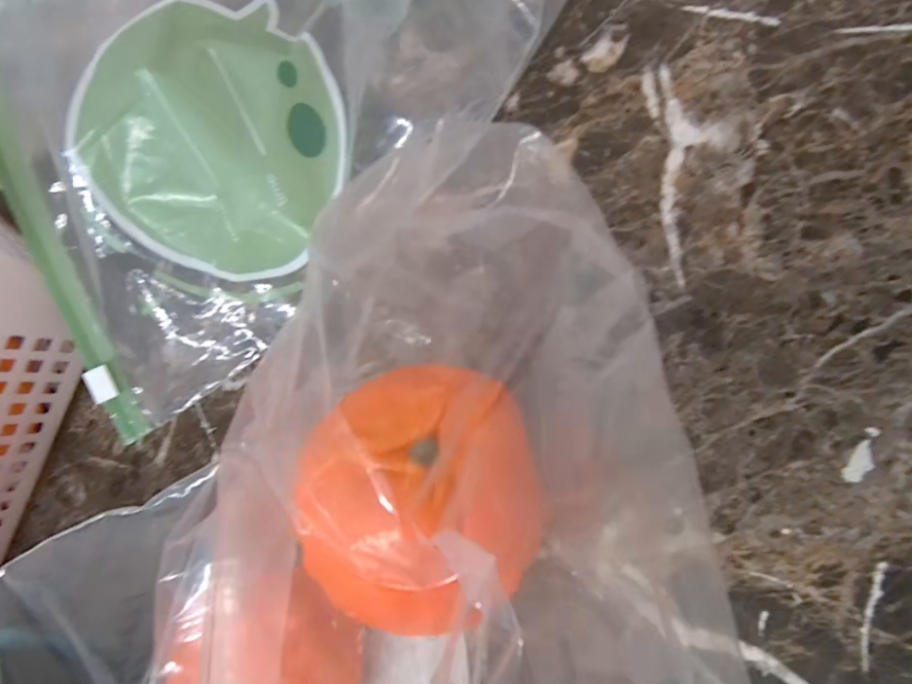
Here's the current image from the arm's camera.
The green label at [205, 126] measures 10.4 cm across.
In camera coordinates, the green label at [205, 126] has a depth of 23.7 cm.
